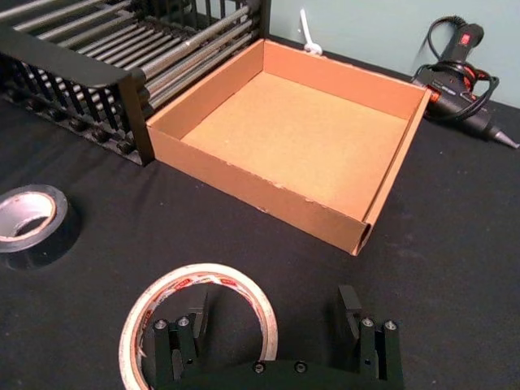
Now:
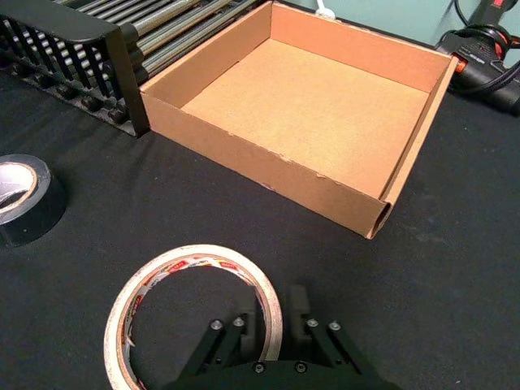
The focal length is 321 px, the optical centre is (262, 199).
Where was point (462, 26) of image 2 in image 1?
[435, 60]
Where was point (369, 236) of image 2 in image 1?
[354, 253]
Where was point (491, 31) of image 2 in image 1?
[459, 66]
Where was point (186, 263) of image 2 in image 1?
[190, 281]
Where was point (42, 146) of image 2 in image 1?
[56, 175]
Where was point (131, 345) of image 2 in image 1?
[142, 356]
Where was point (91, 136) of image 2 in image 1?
[101, 165]
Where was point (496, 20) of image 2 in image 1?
[464, 57]
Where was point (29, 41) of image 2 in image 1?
[44, 77]
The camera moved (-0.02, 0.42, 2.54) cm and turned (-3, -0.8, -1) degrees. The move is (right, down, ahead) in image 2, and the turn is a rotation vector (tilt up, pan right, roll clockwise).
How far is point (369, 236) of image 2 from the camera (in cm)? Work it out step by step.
In image 1: (354, 253)
Lens distortion: small
With the camera's turn undone = (354, 253) rotated by (3, 0.8, 1) degrees = (357, 238)
Shift in x = 357 - 369 = -12 px
Pixels from centre = 357 - 262 = 95 px
Depth = (focal length * move right - pixels from centre * move ahead) / shift = (321 * (-0.02) - 95 * 2.54) / (-12) = (-6.42 - 241.3) / (-12) = -247.72 / (-12) = 20.6 cm
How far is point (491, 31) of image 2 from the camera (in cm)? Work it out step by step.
In image 1: (459, 66)
Lens distortion: small
With the camera's turn undone = (459, 66) rotated by (3, 0.8, 1) degrees = (472, 48)
Shift in x = 472 - 491 = -19 px
Pixels from centre = 472 - 262 = 210 px
Depth = (focal length * move right - pixels from centre * move ahead) / shift = (321 * (-0.02) - 210 * 2.54) / (-19) = (-6.42 - 533.4) / (-19) = -539.82 / (-19) = 28.4 cm
